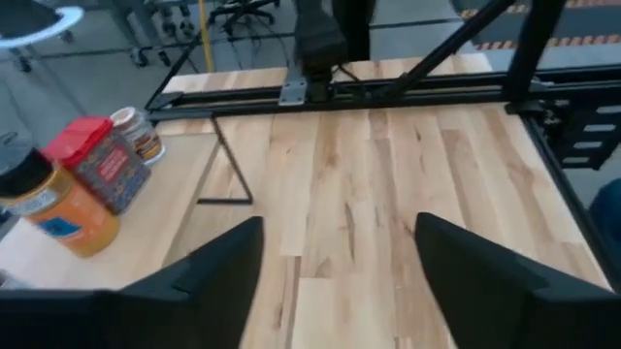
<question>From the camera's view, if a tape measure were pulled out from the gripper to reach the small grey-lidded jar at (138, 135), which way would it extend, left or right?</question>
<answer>left</answer>
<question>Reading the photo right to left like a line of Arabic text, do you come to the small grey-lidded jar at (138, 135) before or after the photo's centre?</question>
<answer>after</answer>
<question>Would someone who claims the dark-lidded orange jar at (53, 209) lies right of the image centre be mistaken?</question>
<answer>yes</answer>
